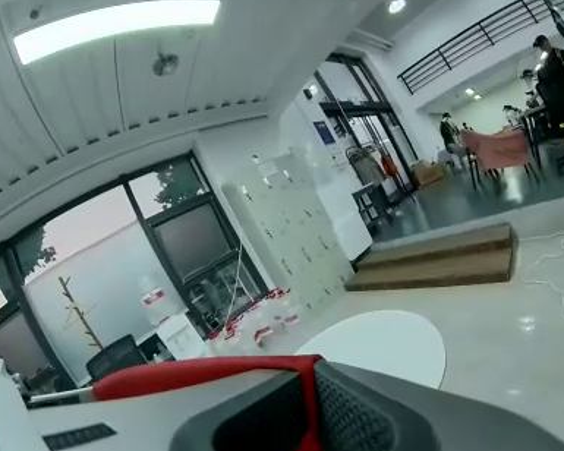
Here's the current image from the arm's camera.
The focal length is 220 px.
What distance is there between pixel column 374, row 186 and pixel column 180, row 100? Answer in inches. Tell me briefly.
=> The 3D distance between pixel column 374, row 186 and pixel column 180, row 100 comes to 115.3in.
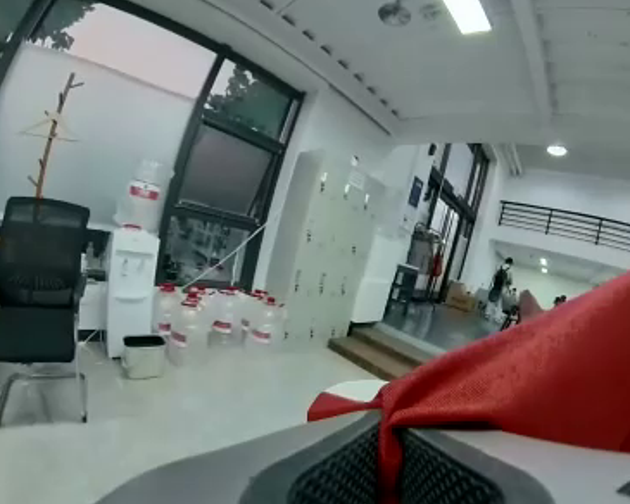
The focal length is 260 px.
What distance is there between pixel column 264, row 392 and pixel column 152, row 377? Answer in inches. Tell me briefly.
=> The 3D distance between pixel column 264, row 392 and pixel column 152, row 377 comes to 28.4in.
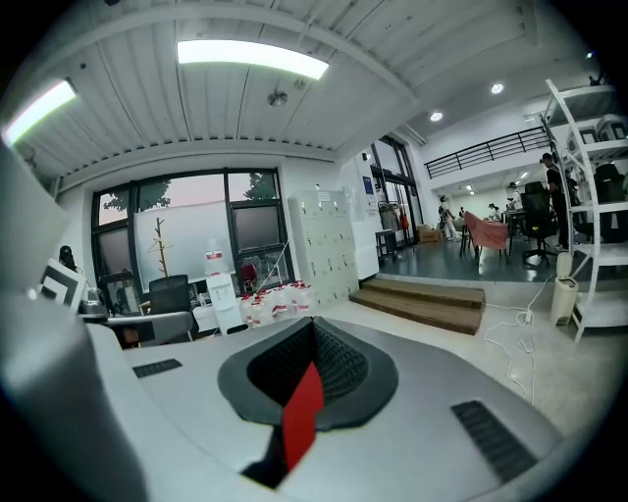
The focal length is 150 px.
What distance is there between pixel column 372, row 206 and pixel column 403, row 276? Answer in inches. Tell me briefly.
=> The 3D distance between pixel column 372, row 206 and pixel column 403, row 276 comes to 73.0in.
